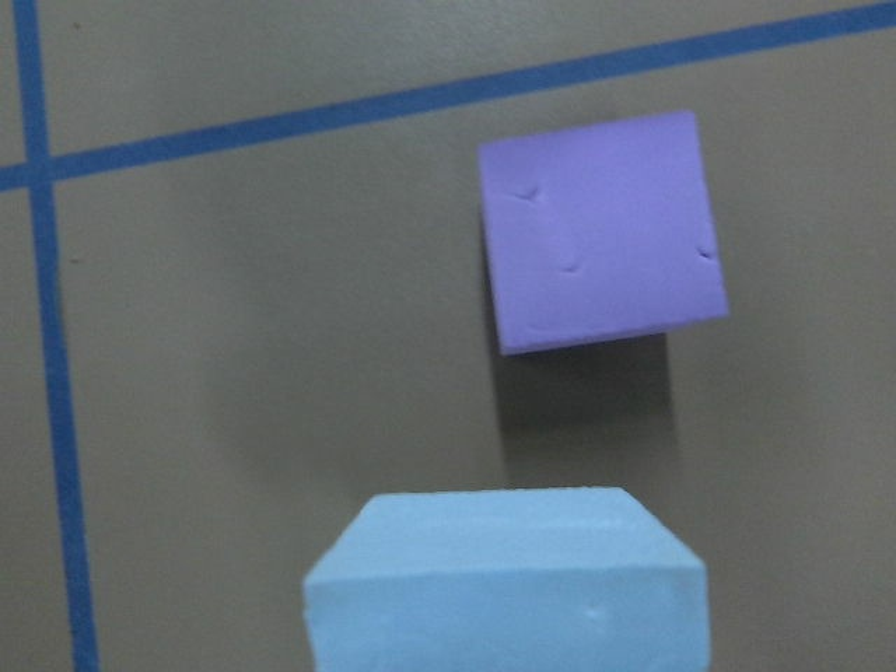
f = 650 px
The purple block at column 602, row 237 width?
6.2 centimeters
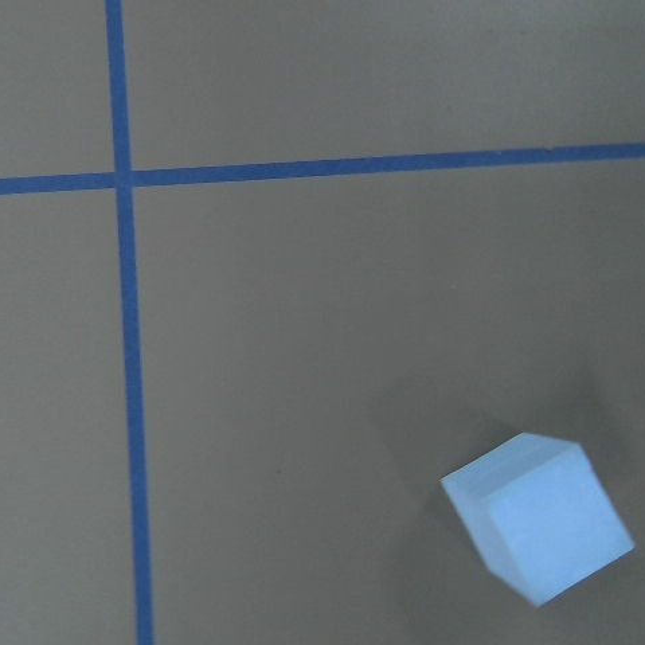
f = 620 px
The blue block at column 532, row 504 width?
8.0 centimeters
